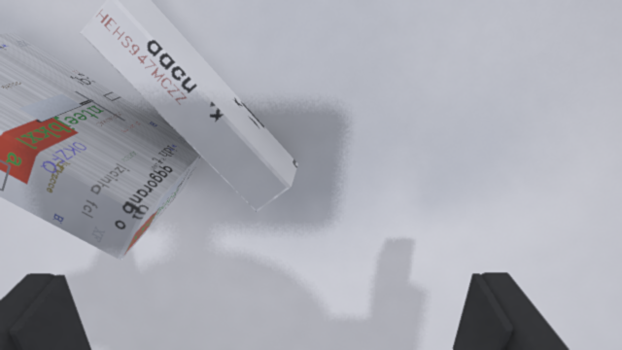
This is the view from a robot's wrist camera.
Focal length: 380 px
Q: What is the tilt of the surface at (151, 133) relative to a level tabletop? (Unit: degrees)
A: 90°.
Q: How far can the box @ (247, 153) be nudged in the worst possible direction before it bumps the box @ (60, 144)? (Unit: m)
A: 0.006 meters.
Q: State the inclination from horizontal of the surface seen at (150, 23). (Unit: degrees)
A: 90°.
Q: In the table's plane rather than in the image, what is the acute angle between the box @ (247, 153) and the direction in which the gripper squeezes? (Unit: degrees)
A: 49°.
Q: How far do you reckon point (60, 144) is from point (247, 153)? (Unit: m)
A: 0.042 meters.
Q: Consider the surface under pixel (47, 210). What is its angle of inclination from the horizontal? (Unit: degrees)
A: 0°.
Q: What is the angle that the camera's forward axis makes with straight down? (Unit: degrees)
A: 26°.
